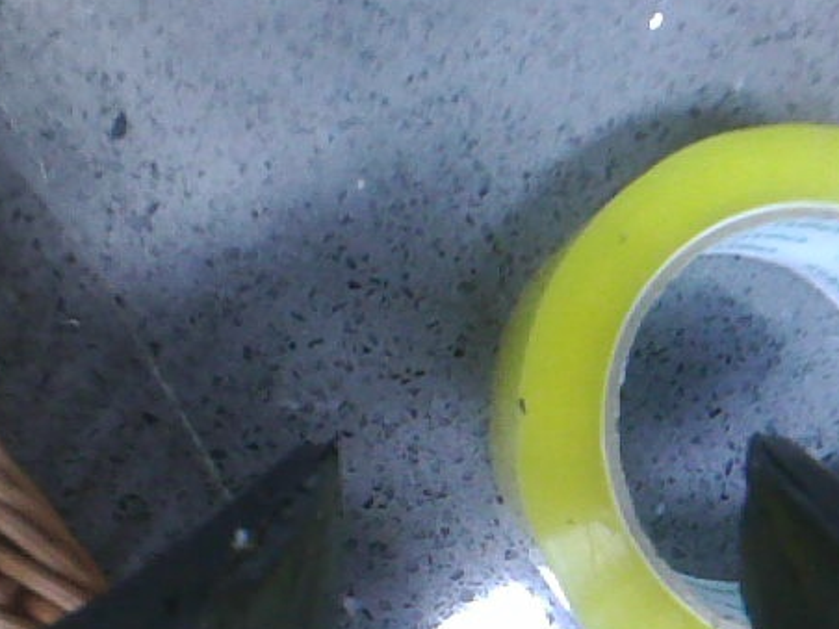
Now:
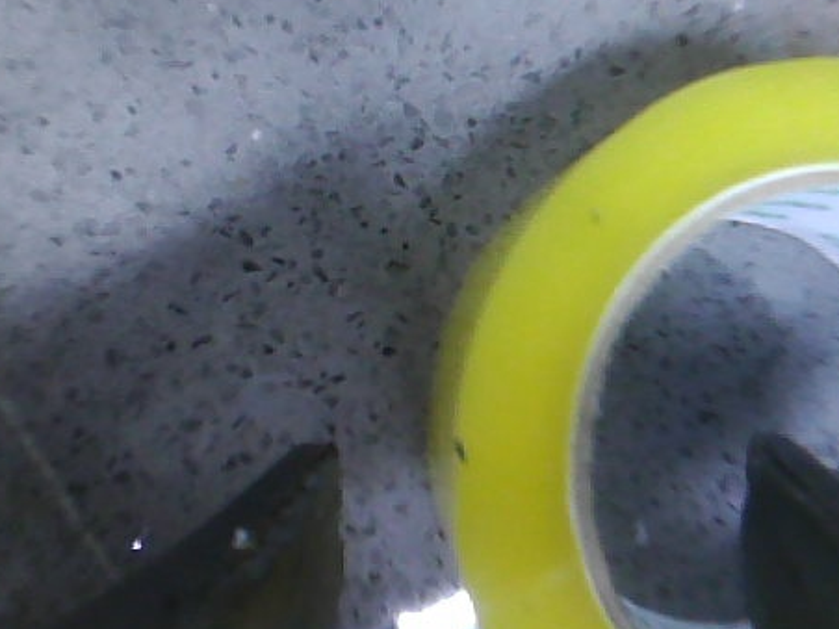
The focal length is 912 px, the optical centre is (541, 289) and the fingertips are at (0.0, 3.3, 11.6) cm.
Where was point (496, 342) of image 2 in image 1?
[544, 338]
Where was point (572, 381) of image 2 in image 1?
[604, 368]
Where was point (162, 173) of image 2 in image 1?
[289, 212]
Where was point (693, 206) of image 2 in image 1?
[698, 231]
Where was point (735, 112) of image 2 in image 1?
[725, 162]
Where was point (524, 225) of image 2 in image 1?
[566, 250]
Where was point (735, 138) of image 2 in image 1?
[725, 181]
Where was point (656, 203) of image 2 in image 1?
[669, 228]
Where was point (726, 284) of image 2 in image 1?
[730, 306]
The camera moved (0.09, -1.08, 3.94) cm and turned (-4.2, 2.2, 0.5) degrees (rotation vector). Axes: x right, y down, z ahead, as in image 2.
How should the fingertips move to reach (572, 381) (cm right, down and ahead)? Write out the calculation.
Same point in image 1: (604, 368)
Lens distortion: small
Corrected for the turn = (604, 368) rotated by (4.2, -2.2, -0.5) degrees = (569, 300)
Shift in y = 300 - 381 = -81 px
Pixels from centre = 300 - 289 = 11 px
Depth = (focal length * move down - pixels from centre * move ahead) / shift = (912 * (-1.08) - 11 * 3.94) / (-81) = (-984.96 - 43.34) / (-81) = -1028.3 / (-81) = 12.7 cm
Right of the camera = (x - centre x) * depth / focal length = (572 - 541) * 12.7 / 912 = 0.4 cm
Down from the camera = (y - centre y) * depth / focal length = (381 - 289) * 12.7 / 912 = 1.3 cm
Offset = (right, down, depth) - fingertips = (0.4, 1.3, 12.7) - (0.0, 3.3, 11.6) = (0.4, -2.0, 1.1) cm
Between the fingers? no
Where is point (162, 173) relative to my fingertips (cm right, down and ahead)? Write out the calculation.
Same point in image 1: (289, 212)
Lens distortion: small
Corrected for the turn = (289, 212) rotated by (4.2, -2.2, -0.5) degrees = (247, 145)
Shift in x = 247 - 162 = 85 px
Pixels from centre = 247 - 541 = -294 px
Depth = (focal length * move right - pixels from centre * move ahead) / shift = (912 * 0.09 - (-294) * 3.94) / 85 = (82.08 - (-1158.36)) / 85 = 1240.44 / 85 = 14.6 cm
Right of the camera = (x - centre x) * depth / focal length = (162 - 541) * 14.6 / 912 = -6.1 cm
Down from the camera = (y - centre y) * depth / focal length = (173 - 289) * 14.6 / 912 = -1.9 cm
Offset = (right, down, depth) - fingertips = (-6.1, -1.9, 14.6) - (0.0, 3.3, 11.6) = (-6.1, -5.2, 3.0) cm
Between the fingers? no
